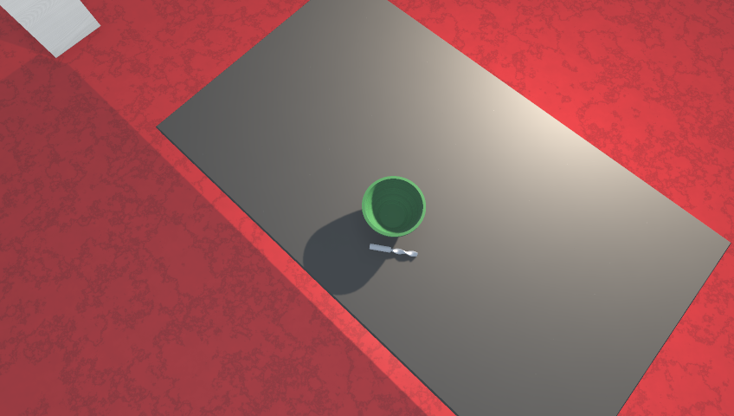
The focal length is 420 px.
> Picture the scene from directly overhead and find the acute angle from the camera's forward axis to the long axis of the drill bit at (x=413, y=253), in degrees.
78
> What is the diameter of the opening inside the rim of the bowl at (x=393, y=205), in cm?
9.1
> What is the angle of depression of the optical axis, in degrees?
71
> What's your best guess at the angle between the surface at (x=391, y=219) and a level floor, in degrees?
0
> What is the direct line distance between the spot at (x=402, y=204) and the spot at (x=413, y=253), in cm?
8.5
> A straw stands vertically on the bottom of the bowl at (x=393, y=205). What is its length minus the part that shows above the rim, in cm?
5.0
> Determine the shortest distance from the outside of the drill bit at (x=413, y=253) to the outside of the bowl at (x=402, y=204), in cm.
2.1
